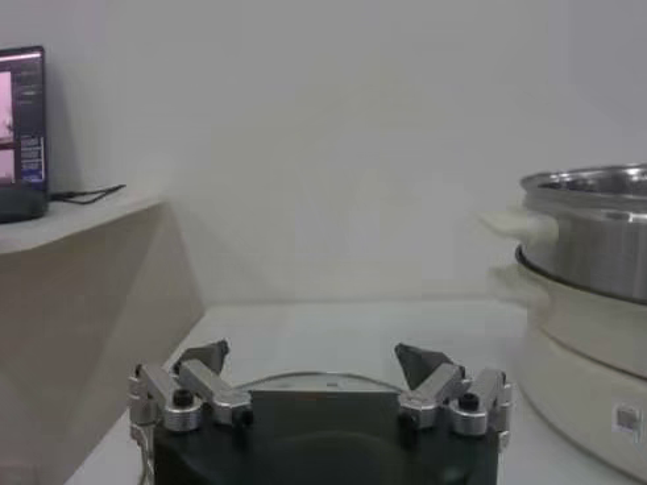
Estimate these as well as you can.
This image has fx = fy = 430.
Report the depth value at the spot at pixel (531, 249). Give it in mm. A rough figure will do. 396mm.
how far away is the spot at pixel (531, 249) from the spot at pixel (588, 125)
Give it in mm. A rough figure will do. 371mm.
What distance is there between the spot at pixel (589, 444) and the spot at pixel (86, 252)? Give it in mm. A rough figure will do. 777mm.
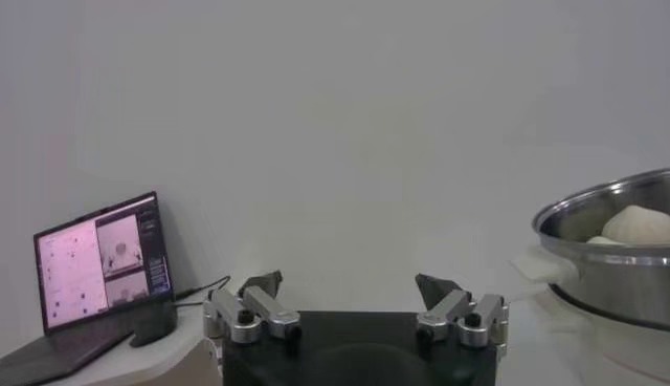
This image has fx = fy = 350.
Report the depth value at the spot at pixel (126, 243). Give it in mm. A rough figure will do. 767mm.
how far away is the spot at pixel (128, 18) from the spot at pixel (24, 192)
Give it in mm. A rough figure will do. 501mm.
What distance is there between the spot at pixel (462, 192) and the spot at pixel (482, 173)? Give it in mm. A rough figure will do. 52mm.
